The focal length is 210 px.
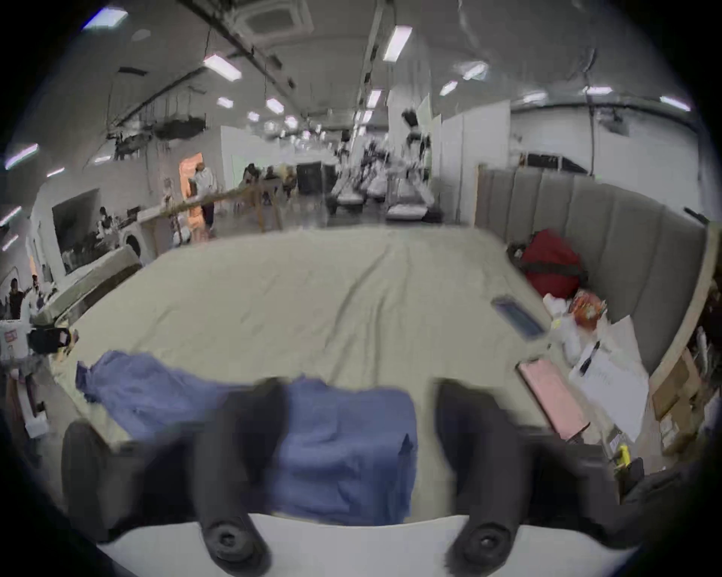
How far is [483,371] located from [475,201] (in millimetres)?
1080

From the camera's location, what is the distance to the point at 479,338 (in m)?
0.357

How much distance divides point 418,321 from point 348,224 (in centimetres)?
300.9

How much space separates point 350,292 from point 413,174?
2.332 metres

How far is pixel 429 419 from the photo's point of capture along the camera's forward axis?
237mm

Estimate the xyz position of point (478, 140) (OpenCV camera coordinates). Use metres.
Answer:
(1.607, -2.029, 2.172)

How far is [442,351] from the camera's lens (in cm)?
33.9

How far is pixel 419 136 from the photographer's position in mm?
1911

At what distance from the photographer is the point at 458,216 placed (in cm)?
312.9

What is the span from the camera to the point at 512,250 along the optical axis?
2.104ft

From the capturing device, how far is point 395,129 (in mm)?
4654

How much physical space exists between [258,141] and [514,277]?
902.5cm

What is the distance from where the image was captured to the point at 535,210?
1.889ft

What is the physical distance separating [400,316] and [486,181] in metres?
0.943

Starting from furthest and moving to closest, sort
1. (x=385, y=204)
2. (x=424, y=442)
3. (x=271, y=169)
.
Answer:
1. (x=271, y=169)
2. (x=385, y=204)
3. (x=424, y=442)

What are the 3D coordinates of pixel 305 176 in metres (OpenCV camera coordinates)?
(-2.035, -4.111, 6.954)

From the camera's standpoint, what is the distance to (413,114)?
1921 mm

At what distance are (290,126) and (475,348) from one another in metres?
8.843

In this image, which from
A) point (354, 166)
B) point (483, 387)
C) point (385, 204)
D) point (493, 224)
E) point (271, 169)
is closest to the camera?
point (483, 387)

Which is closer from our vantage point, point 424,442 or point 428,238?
point 424,442

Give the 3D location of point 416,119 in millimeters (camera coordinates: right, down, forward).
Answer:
(657, -1998, 1949)

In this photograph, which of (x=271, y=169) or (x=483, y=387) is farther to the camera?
(x=271, y=169)

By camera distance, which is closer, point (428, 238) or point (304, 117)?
point (428, 238)
